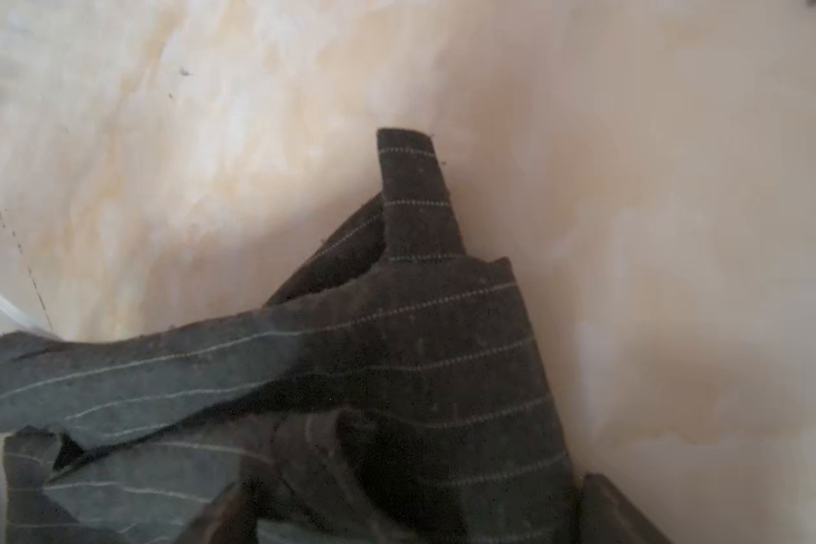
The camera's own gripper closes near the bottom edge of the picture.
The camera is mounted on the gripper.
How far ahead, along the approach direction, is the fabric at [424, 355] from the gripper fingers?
0.011 m
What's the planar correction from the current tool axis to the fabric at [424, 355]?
right: 0.003 m, up: 0.032 m
